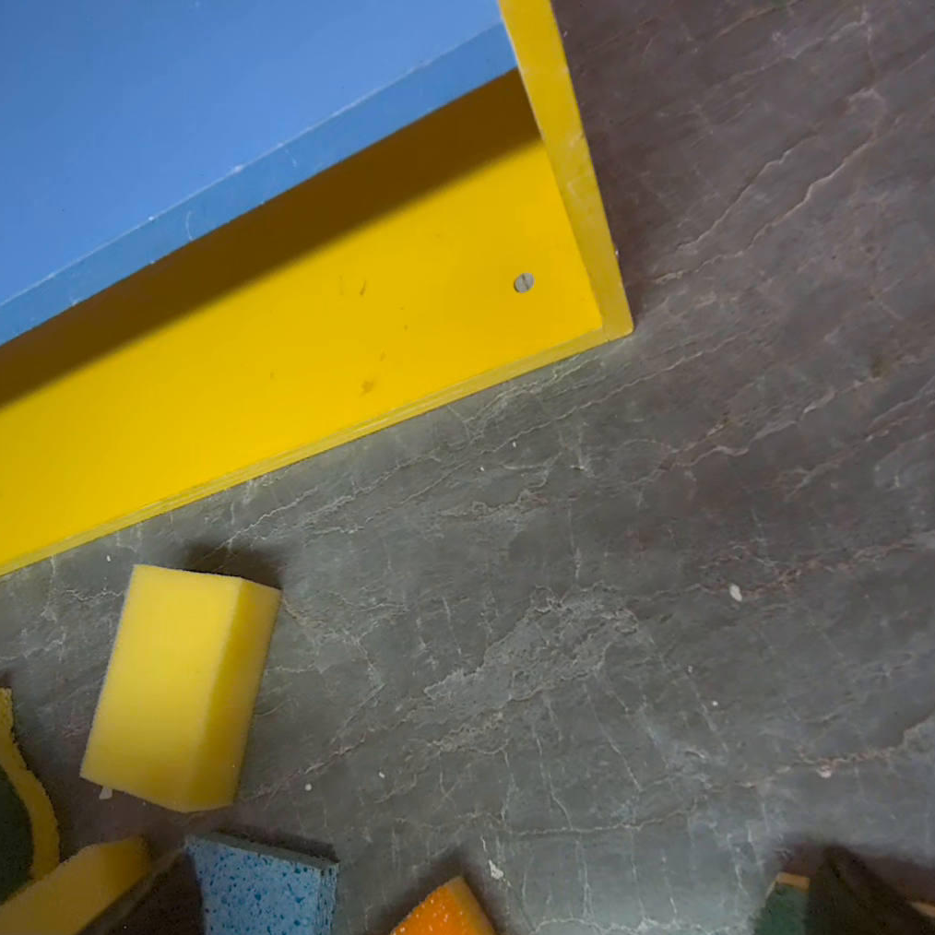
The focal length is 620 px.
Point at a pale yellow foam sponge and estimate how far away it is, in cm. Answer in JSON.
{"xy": [195, 624], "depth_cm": 29.1}
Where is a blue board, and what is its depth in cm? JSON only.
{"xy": [11, 147], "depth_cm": 22.1}
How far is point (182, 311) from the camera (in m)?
0.368
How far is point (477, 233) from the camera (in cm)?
30.6
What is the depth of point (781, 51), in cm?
28.5
